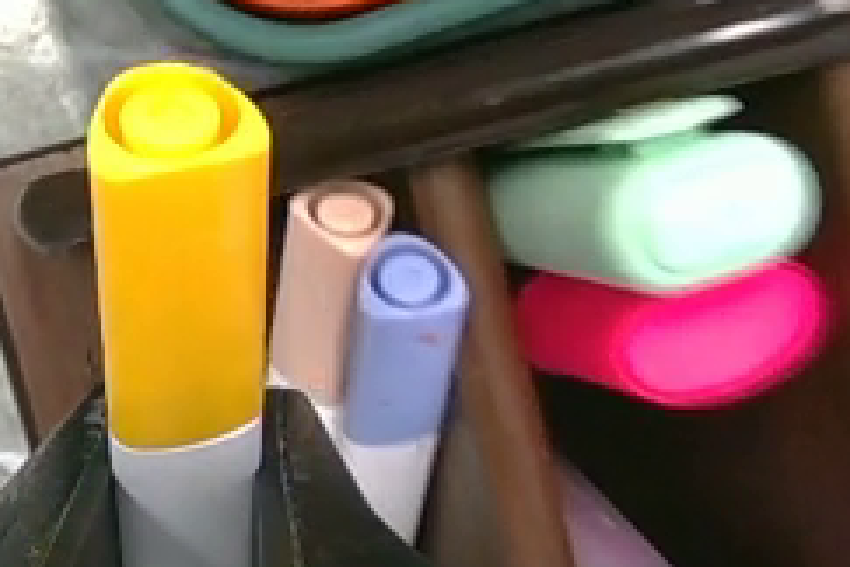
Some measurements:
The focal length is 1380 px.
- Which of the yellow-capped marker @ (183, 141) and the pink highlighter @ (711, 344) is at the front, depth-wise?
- Pretty sure it's the yellow-capped marker.
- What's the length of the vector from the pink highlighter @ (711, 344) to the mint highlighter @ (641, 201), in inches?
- That's roughly 0.8 in.
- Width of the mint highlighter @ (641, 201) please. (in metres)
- 0.020 m wide.
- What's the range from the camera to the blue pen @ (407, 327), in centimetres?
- Depth: 15.9 cm.
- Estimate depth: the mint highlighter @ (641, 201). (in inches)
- It's 5.6 in away.
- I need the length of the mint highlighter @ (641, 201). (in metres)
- Somewhere around 0.037 m.
